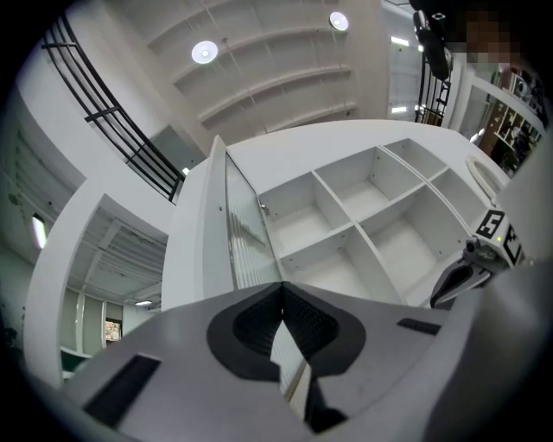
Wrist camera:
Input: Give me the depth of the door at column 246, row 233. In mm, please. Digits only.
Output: 254
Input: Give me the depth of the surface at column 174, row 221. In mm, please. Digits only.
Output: 1217
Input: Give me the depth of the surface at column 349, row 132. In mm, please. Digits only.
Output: 1086
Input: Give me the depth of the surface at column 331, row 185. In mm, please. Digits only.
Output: 673
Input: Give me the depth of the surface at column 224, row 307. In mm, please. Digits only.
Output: 61
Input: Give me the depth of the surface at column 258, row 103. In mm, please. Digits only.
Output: 3076
